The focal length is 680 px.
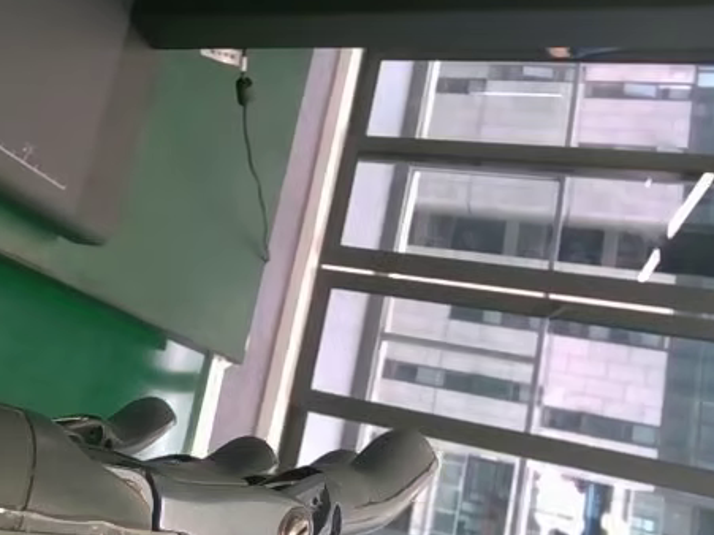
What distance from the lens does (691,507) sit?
2.437 meters

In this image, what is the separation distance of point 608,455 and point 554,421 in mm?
204

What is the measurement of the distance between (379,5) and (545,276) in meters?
2.512

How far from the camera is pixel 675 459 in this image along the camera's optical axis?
8.204 ft

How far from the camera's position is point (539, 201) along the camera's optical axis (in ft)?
9.623

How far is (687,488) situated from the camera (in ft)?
8.068

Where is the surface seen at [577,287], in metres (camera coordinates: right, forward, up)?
(0.828, 2.777, -0.078)

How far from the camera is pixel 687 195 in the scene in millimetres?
2801

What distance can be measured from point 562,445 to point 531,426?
0.407 ft

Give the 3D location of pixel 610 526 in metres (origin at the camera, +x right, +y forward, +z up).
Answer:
(0.856, 2.471, -0.892)

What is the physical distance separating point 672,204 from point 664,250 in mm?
188

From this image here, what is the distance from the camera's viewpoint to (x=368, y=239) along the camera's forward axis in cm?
305.9

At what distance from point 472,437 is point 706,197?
4.134 feet

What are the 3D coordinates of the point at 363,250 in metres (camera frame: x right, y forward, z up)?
(0.016, 3.049, 0.072)

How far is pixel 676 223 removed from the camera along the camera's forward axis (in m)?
2.772

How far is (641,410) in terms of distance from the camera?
2.578m

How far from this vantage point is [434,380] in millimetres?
2784
